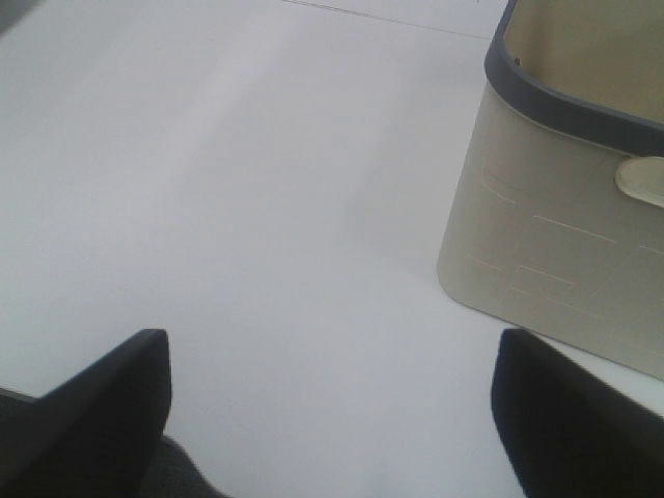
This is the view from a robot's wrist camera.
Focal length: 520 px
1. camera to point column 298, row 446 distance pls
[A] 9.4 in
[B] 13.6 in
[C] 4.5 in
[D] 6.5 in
[B]
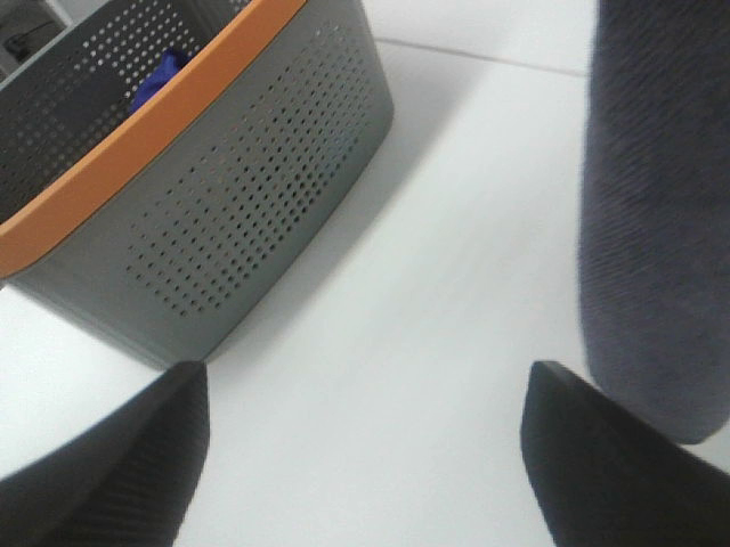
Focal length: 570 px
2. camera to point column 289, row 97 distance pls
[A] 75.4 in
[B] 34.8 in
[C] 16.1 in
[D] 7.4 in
[C]
